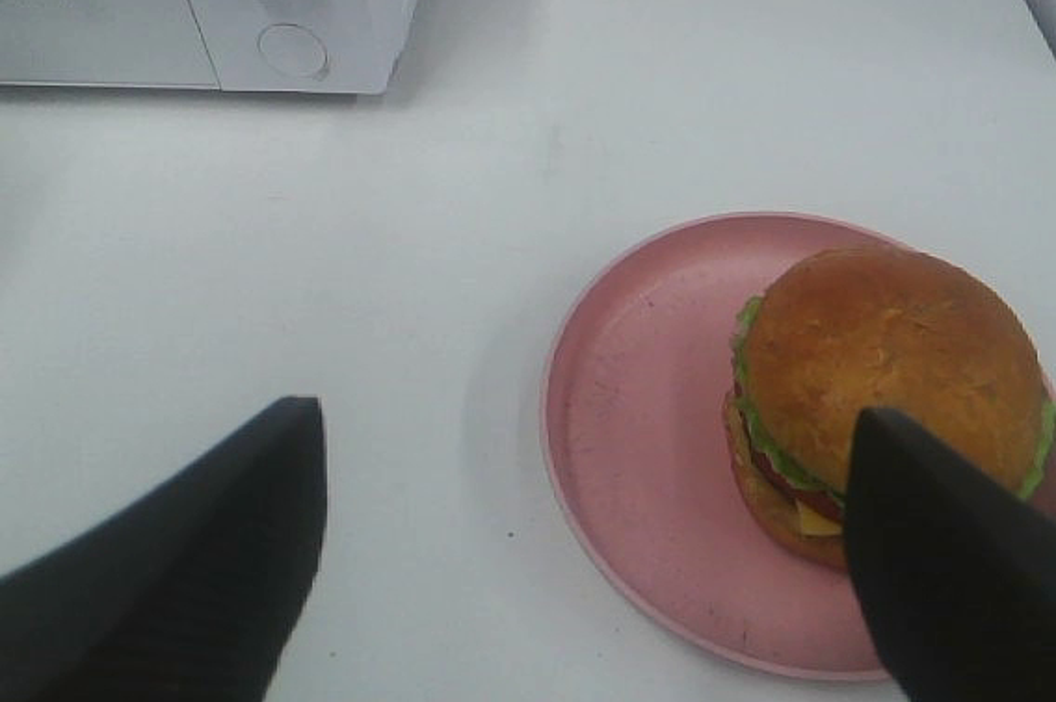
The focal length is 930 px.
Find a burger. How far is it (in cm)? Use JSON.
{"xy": [865, 325], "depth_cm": 29.1}
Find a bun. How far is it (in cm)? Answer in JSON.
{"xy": [774, 511], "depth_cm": 33.8}
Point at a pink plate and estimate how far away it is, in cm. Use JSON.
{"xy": [638, 379], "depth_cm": 40.4}
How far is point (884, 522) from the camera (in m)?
0.109
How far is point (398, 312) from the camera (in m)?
0.439
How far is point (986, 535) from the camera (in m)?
0.088
